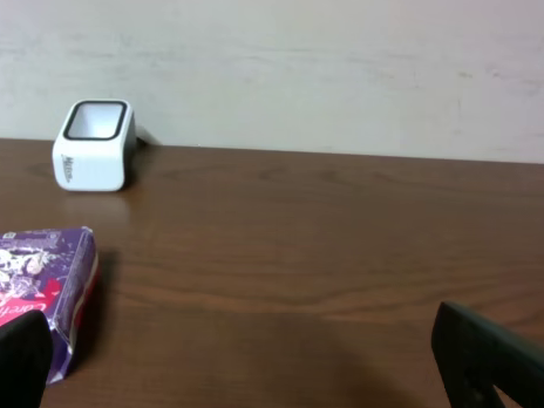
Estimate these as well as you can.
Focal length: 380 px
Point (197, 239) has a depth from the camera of 39.6cm.
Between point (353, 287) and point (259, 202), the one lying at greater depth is point (259, 202).
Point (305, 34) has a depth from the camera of 52.7cm.
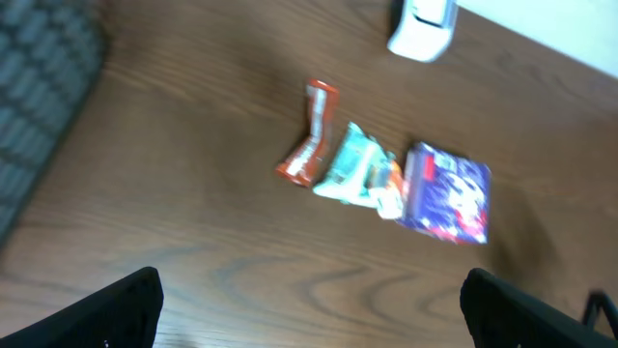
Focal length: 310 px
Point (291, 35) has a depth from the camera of 48.6cm.
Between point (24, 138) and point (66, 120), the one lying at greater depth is point (66, 120).
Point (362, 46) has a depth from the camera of 52.7cm.
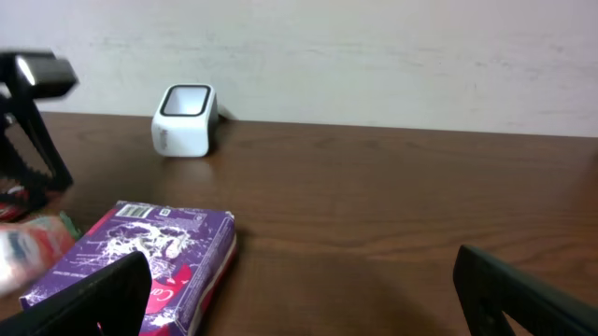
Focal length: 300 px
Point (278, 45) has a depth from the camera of 54.1cm.
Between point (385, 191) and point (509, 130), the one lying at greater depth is point (509, 130).
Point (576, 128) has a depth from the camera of 57.5cm.
